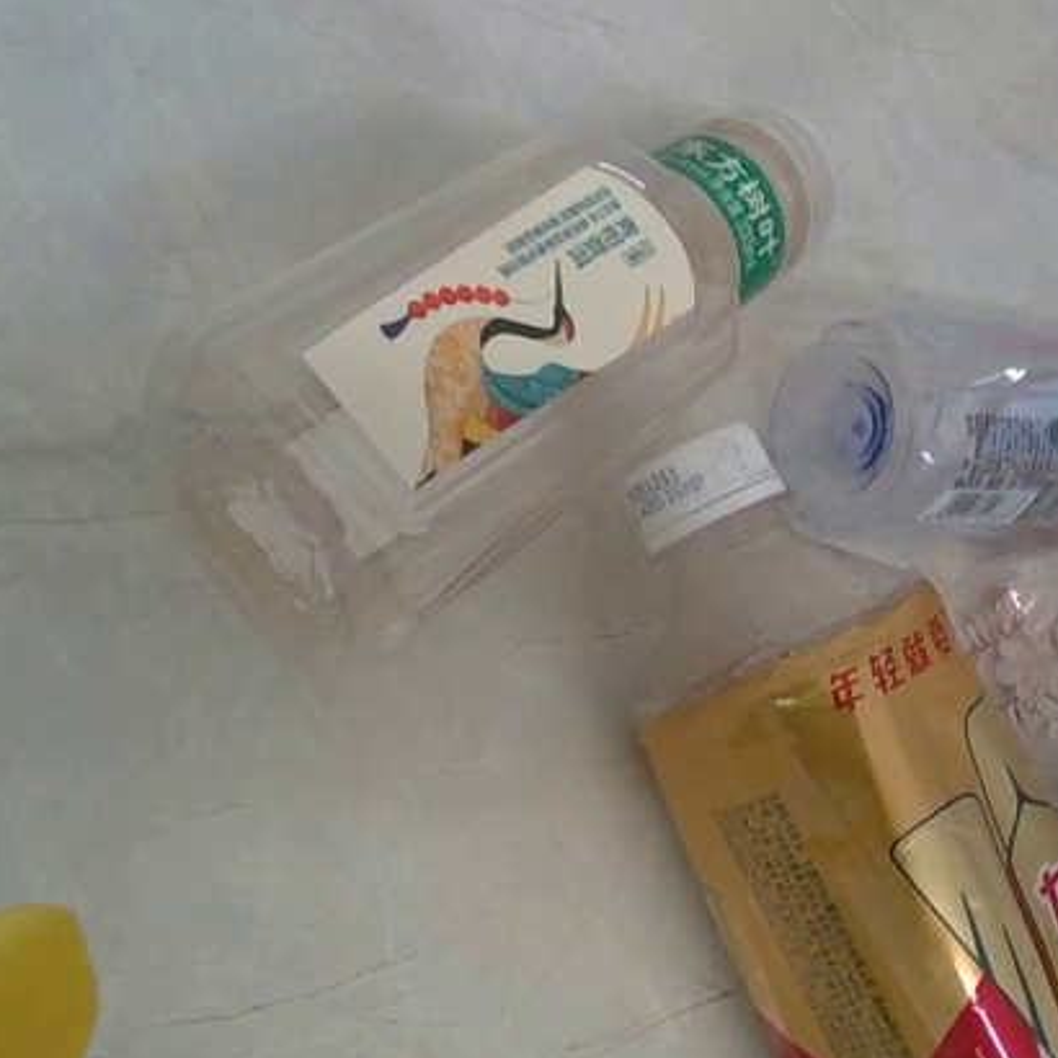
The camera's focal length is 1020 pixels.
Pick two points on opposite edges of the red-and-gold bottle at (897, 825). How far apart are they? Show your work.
Actual size ≈ 6.5 cm
Edge pixels: (714, 905), (1034, 767)
Size in the image = √((1034 - 714)² + (905 - 767)²) = 348 px
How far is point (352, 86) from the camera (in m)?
0.233
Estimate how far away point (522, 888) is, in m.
0.201
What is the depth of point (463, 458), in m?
0.154
